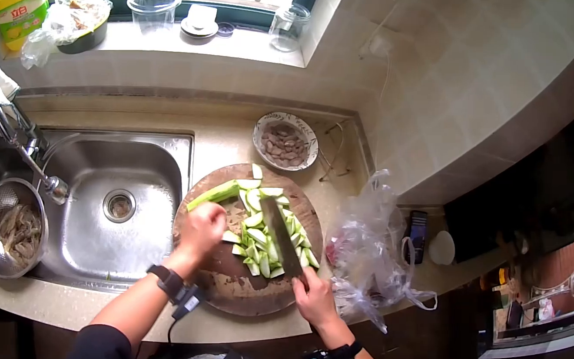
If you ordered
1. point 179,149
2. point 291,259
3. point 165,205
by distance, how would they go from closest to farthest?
point 291,259 < point 179,149 < point 165,205

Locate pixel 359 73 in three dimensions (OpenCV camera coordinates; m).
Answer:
(0.183, -0.256, 0.605)

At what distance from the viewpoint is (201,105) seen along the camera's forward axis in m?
0.660

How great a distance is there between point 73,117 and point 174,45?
0.386 meters

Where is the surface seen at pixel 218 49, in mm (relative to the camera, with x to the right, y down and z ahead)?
(-150, -296, 540)

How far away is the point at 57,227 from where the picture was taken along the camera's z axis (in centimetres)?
57.1

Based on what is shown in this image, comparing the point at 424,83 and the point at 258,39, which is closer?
the point at 424,83

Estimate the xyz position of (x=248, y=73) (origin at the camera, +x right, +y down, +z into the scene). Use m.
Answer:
(-0.089, -0.257, 0.609)

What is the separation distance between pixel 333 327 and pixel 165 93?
663 millimetres

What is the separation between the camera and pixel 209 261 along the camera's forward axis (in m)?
0.511

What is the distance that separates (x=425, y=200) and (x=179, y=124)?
0.755 m

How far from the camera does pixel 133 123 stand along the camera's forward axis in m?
0.627

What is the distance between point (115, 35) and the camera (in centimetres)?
47.1

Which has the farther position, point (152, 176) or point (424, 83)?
point (152, 176)

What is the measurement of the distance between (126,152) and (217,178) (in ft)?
1.357

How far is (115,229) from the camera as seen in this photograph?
682 millimetres

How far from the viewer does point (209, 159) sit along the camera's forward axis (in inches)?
25.59

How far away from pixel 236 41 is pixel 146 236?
0.608m

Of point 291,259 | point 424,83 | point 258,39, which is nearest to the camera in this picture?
point 291,259

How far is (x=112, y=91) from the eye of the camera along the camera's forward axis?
56.4cm

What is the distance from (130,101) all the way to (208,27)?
11.34 inches

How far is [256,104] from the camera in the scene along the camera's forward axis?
0.701m

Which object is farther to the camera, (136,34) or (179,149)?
(179,149)
